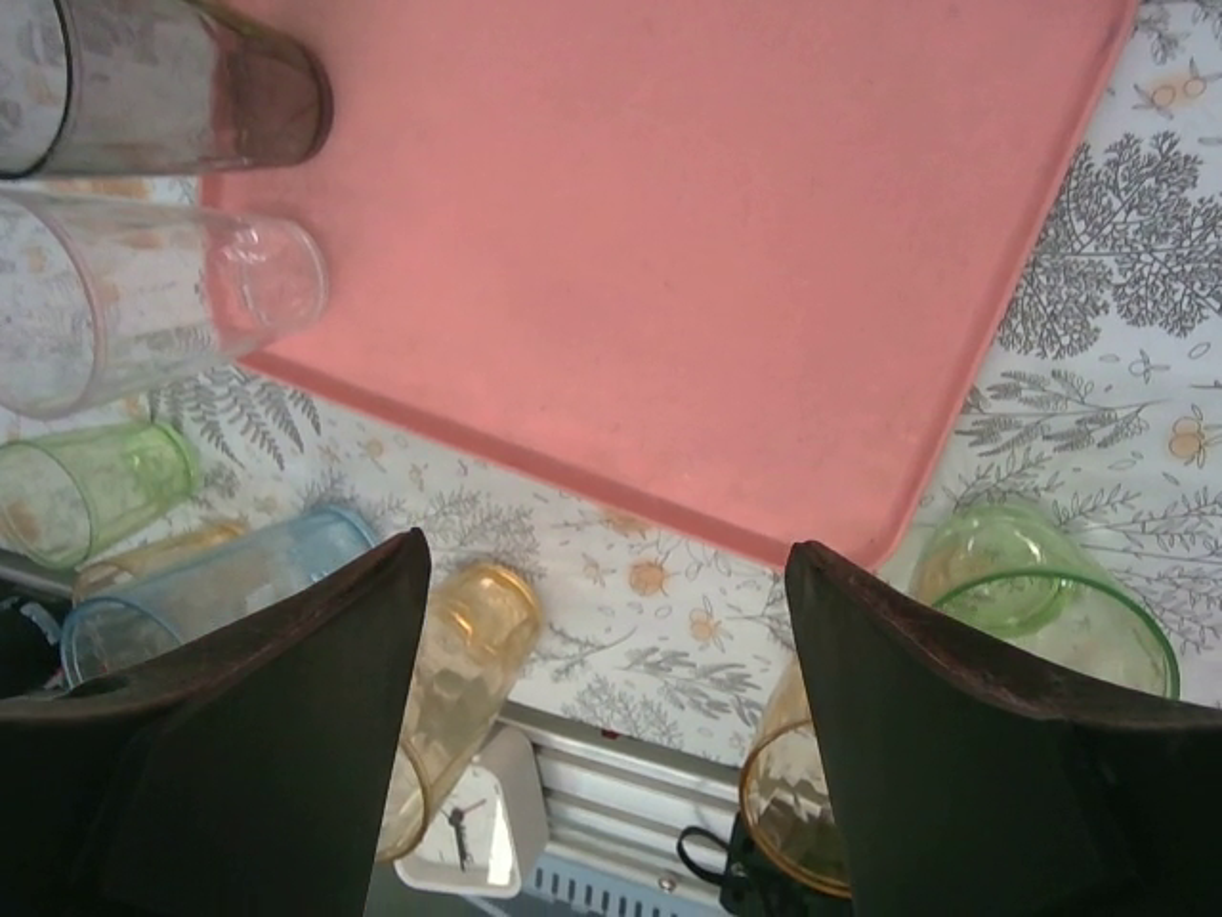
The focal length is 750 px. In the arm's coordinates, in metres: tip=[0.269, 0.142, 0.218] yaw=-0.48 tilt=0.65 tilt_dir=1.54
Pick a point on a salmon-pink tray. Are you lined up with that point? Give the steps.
Salmon-pink tray: at (673, 256)
Going straight down, the gripper lands at: (758, 375)
Offset right in the image ≈ -0.040 m
Offset up in the image ≈ 0.050 m
Image right, in the arm's axes = (cos(yaw), sin(yaw)) = (cos(-0.48), sin(-0.48)) = (0.887, -0.462)
Image up, in the arm's axes = (-sin(yaw), cos(yaw)) = (0.462, 0.887)
Move = offset right × image right + offset up × image up = -0.040 × (0.887, -0.462) + 0.050 × (0.462, 0.887) = (-0.012, 0.063) m
Target = tip + move = (0.269, 0.142) + (-0.012, 0.063) = (0.257, 0.205) m
Length of the move = √((-0.012)² + 0.063²) = 0.064 m
Lined up (within 0.02 m)? 0.064 ≥ 0.02, so no
